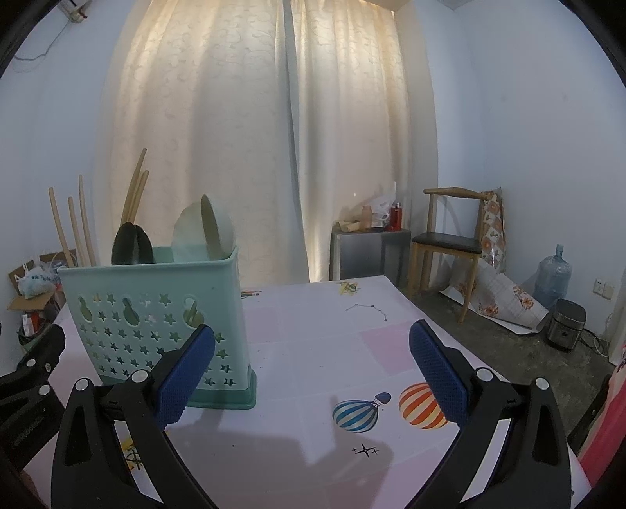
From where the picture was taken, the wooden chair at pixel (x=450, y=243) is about 1.16 m away.
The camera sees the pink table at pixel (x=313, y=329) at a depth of 0.32 m.
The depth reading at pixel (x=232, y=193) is 1.28 m.
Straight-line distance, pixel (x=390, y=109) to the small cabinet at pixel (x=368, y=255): 1.13 m.
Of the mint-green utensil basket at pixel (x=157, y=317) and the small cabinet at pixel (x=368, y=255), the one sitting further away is the small cabinet.
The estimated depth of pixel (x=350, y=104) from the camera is 1.38 m.
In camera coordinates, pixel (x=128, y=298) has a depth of 0.13 m.
